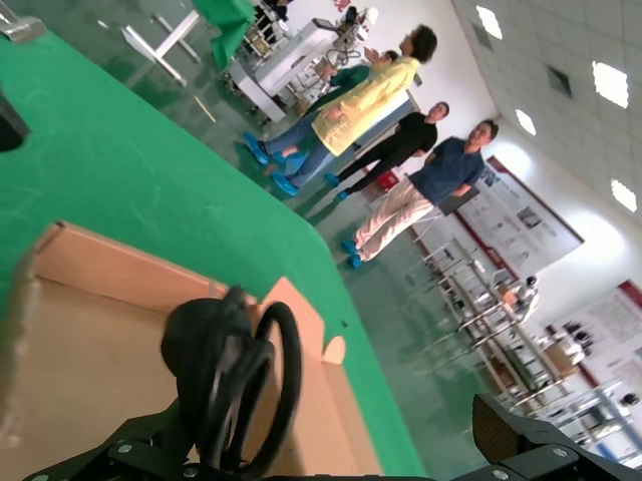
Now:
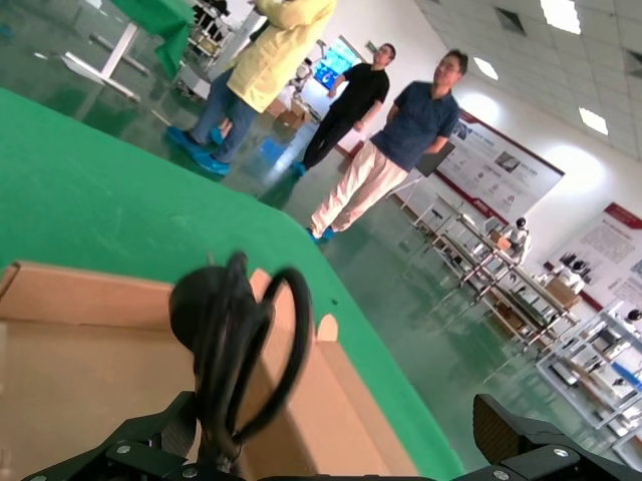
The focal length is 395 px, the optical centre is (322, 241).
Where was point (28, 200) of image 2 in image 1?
[76, 161]
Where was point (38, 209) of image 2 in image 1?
[84, 172]
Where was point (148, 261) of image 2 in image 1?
[177, 245]
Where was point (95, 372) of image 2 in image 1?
[110, 348]
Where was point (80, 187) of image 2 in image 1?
[126, 159]
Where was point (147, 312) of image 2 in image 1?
[172, 298]
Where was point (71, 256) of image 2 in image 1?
[106, 225]
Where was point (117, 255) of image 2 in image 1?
[149, 233]
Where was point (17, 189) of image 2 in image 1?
[68, 149]
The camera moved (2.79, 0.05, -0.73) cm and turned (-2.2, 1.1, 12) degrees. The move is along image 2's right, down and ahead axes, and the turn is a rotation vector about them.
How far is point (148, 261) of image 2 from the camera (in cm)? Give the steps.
Same point in image 1: (177, 245)
Lens distortion: small
Corrected for the turn = (177, 245) rotated by (2.2, -1.1, -12) degrees = (171, 261)
Disparity in x = 171 - 148 = 23 px
Pixels from centre = 171 - 322 = -151 px
Depth = (focal length * move right - pixels from centre * move ahead) / disparity = (395 * 2.79 - (-151) * (-0.73)) / 23 = (1102.05 - 110.23) / 23 = 991.82 / 23 = 43.1 cm
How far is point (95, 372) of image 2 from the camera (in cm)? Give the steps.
Same point in image 1: (110, 348)
Lens distortion: small
Corrected for the turn = (110, 348) rotated by (2.2, -1.1, -12) degrees = (128, 375)
Disparity in x = 128 - 95 = 33 px
Pixels from centre = 128 - 322 = -194 px
Depth = (focal length * move right - pixels from centre * move ahead) / disparity = (395 * 2.79 - (-194) * (-0.73)) / 33 = (1102.05 - 141.62) / 33 = 960.43 / 33 = 29.1 cm
